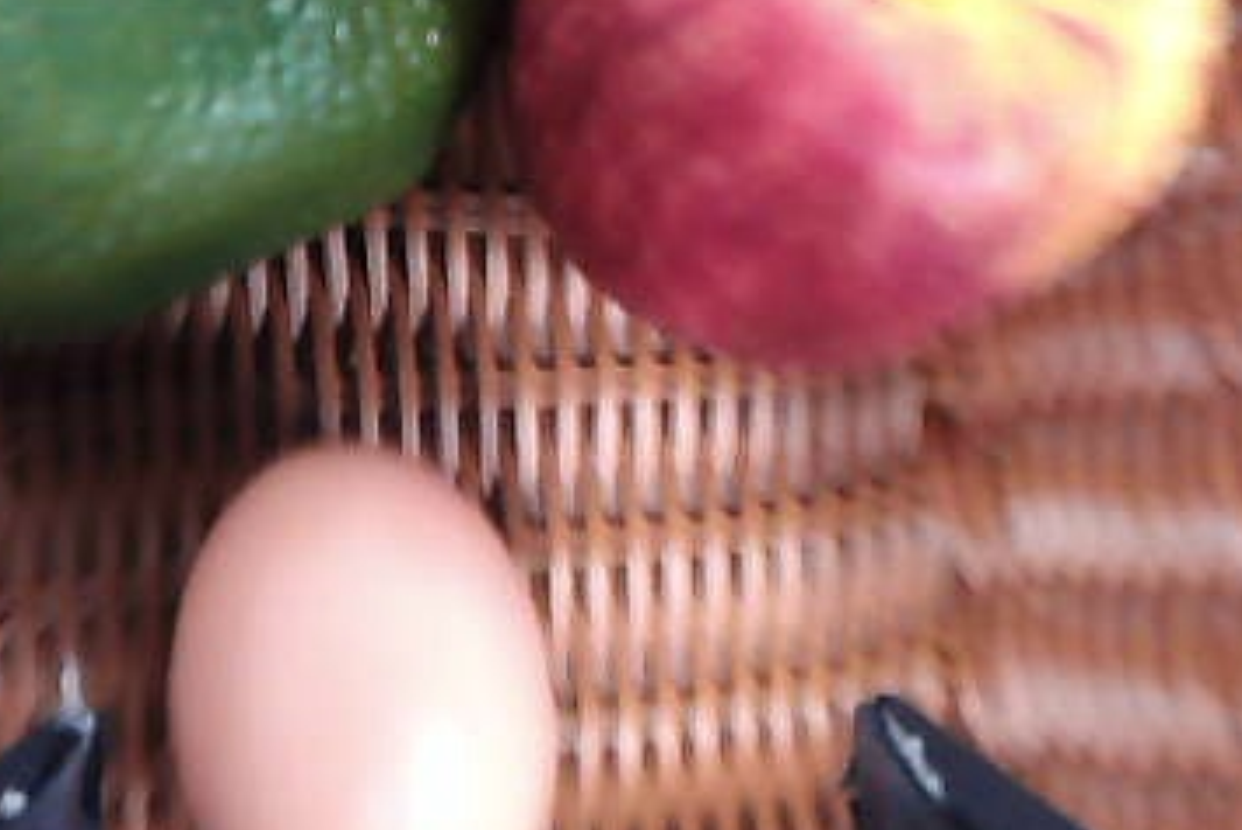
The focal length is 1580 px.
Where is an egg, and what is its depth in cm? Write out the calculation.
Position in the image: (362, 684)
Edge pixels: (173, 721), (554, 721)
Span in the image = 554 - 173 = 381 px
Physical span ≈ 4.2 cm
Depth = focal length × physical span / span in the image = 1580 × 4.2 / 381 = 17.4 cm
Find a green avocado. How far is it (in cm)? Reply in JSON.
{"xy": [145, 47], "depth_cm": 15.3}
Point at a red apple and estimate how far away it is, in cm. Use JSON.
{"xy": [865, 29], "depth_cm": 14.4}
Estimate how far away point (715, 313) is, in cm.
16.7
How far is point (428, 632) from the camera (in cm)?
17.0
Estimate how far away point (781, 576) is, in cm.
21.3
